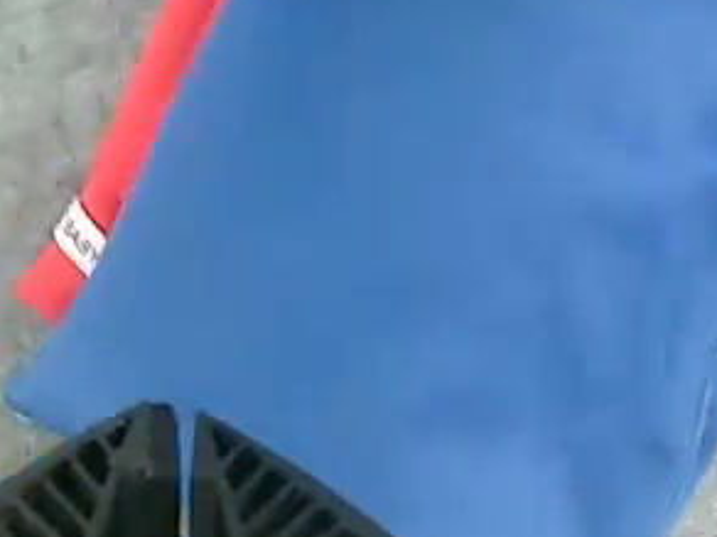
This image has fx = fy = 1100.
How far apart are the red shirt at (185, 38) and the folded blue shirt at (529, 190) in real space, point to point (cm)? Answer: 8.4 cm
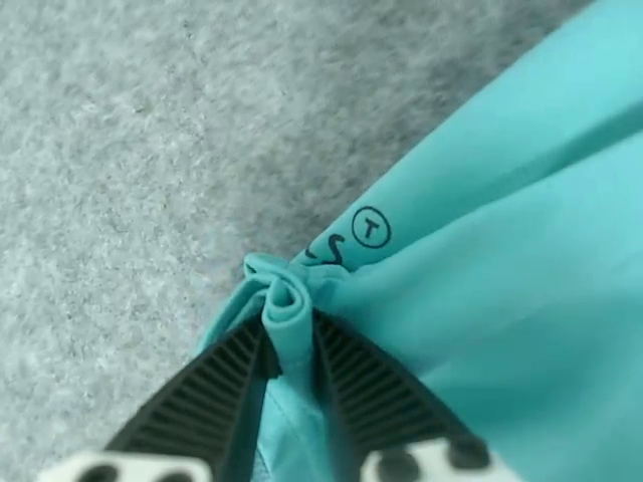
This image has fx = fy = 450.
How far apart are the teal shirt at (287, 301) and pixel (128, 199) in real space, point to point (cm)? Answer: 7.6 cm
